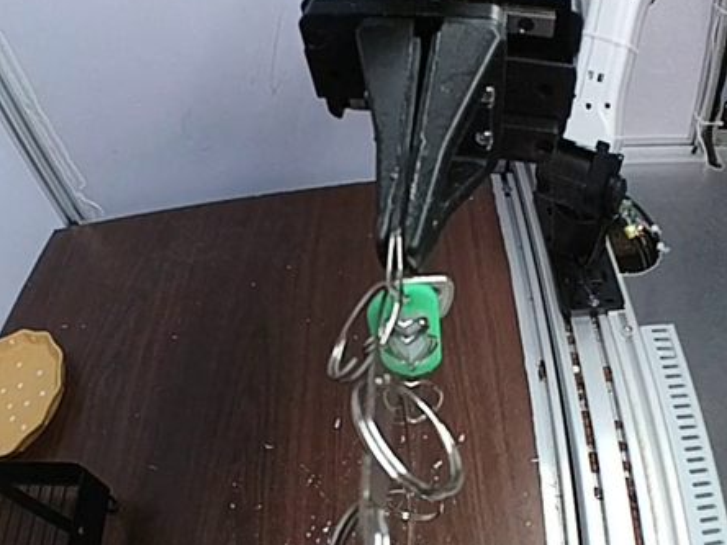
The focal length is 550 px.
1. Between the spot at pixel (x=71, y=409) and the spot at pixel (x=549, y=486), what's closest to the camera?
The spot at pixel (x=549, y=486)
2. Which is farther from the spot the photo was taken from, the spot at pixel (x=585, y=499) or the spot at pixel (x=187, y=149)?
The spot at pixel (x=187, y=149)
3. depth of the spot at pixel (x=151, y=396)
Use centimeters. Roughly is fine.
Around 56 centimetres
4. Length of the straight line joining the spot at pixel (x=549, y=486) and the spot at pixel (x=71, y=409)? Use centimeters. Roughly is fine.
Around 52 centimetres
